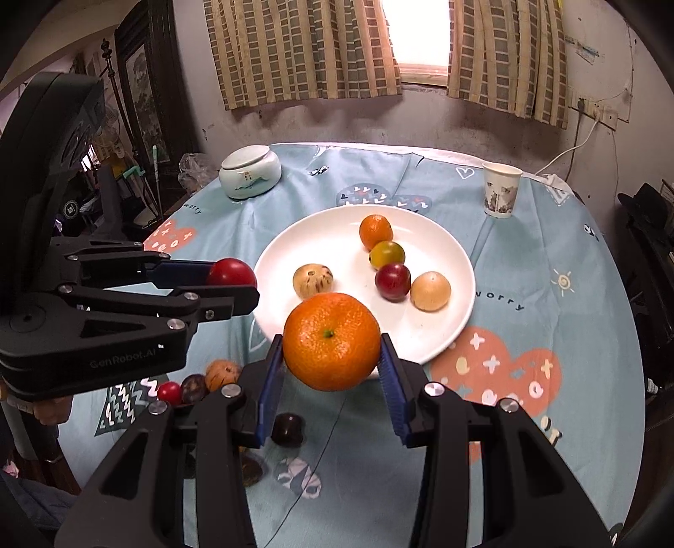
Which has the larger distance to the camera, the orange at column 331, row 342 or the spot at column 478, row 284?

the spot at column 478, row 284

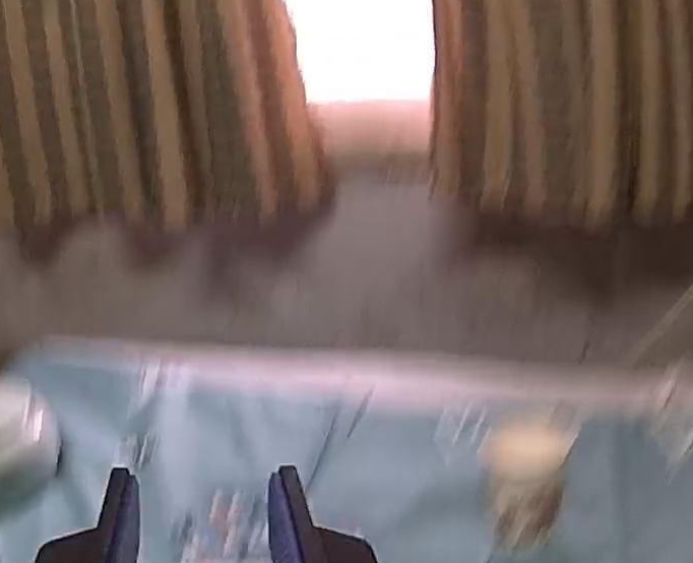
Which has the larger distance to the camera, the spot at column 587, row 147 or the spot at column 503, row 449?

the spot at column 587, row 147

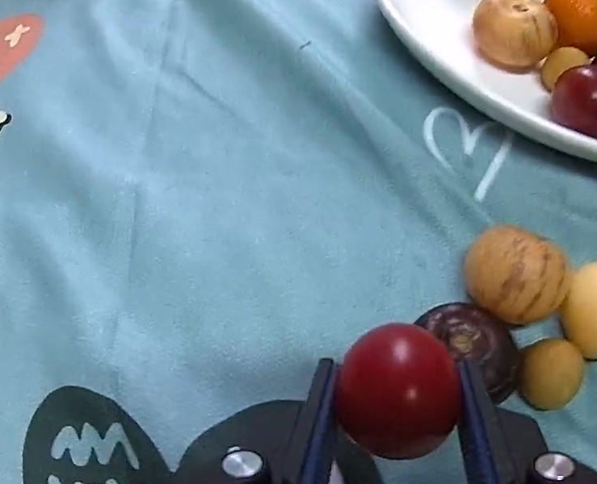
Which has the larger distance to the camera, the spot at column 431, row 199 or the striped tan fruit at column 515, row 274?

the spot at column 431, row 199

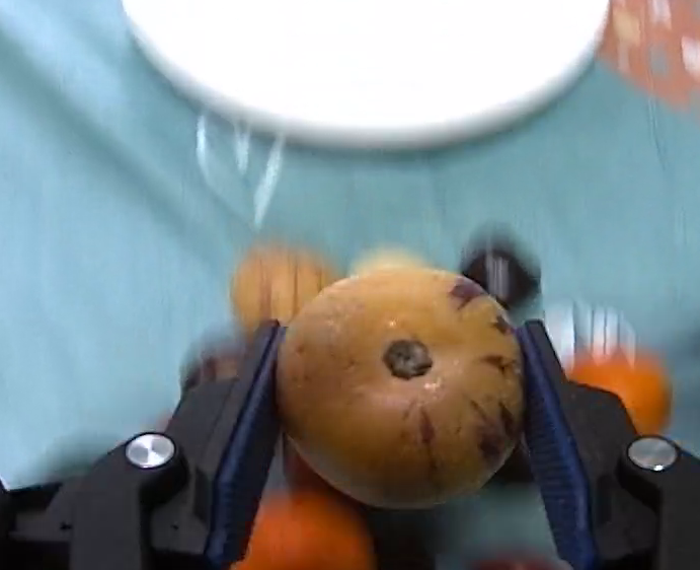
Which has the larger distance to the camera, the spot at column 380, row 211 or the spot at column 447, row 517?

the spot at column 380, row 211

